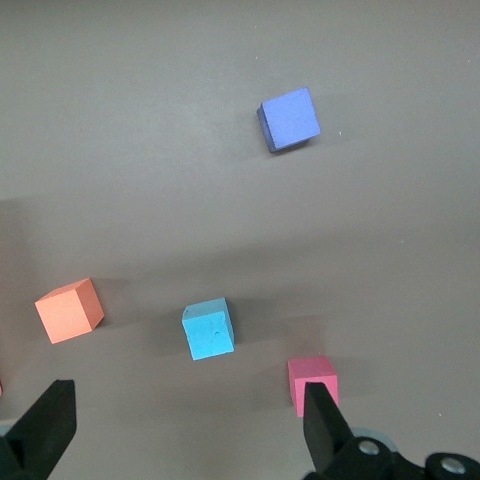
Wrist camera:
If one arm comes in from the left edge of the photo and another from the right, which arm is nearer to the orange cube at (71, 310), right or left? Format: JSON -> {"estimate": "left"}
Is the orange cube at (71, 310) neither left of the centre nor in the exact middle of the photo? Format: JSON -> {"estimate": "no"}
